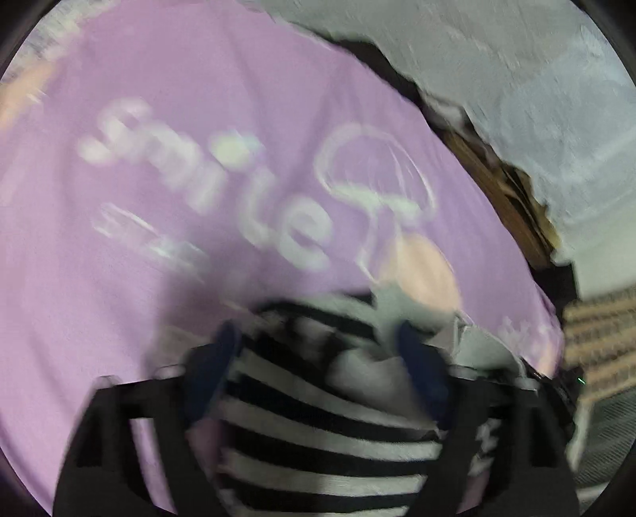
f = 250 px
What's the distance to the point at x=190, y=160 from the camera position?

0.153 m

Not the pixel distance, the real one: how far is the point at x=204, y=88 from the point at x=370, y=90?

0.229 m

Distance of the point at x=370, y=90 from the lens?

0.281 m

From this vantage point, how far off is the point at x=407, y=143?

0.288 m

